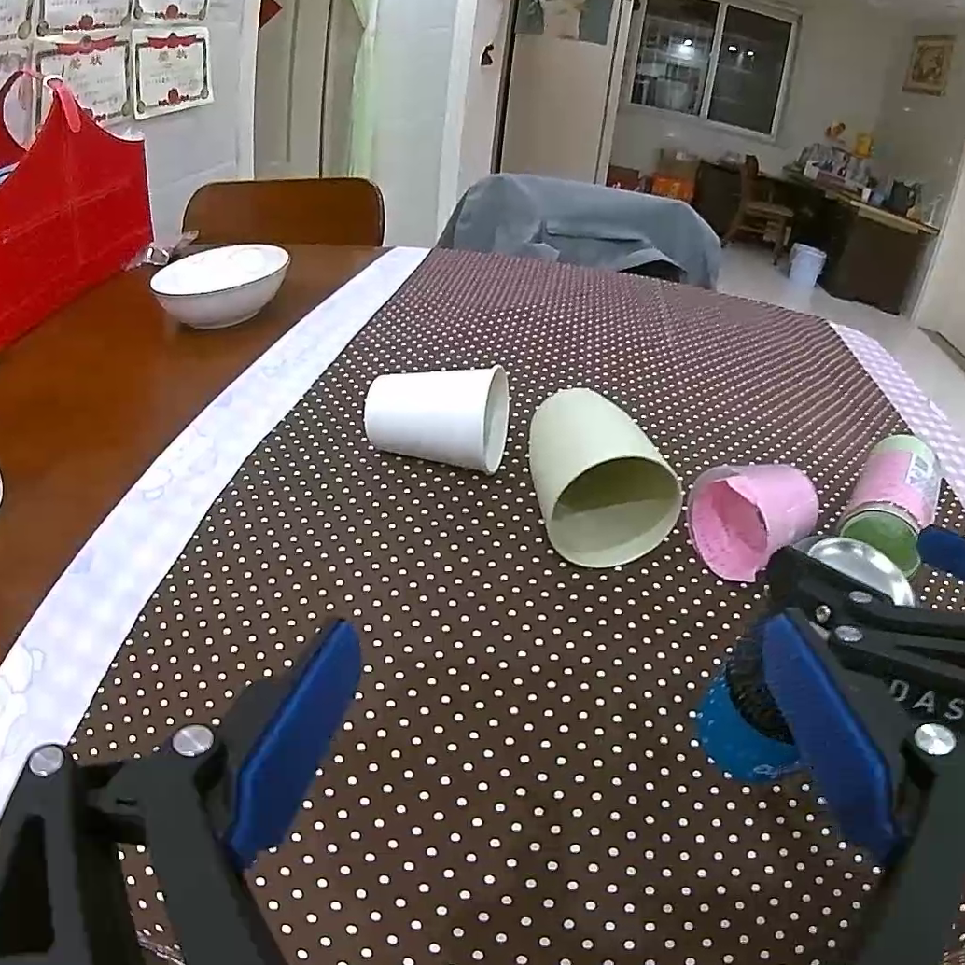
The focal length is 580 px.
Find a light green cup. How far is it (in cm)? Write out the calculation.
Location: (604, 488)
Opposite edges: (538, 408), (646, 553)
Size in pixels = sqrt((646 - 538)**2 + (553 - 408)**2) = 181 px
Actual size ~ 11.3 cm
Distance = focal length * actual size / size in pixels = 580 * 11.3 / 181 = 36.2 cm
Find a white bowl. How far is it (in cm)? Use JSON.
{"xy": [216, 295], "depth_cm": 49.3}
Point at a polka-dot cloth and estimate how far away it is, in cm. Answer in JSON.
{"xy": [516, 817], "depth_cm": 21.0}
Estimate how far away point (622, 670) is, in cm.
28.1
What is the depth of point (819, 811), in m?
0.221
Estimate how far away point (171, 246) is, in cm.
72.7
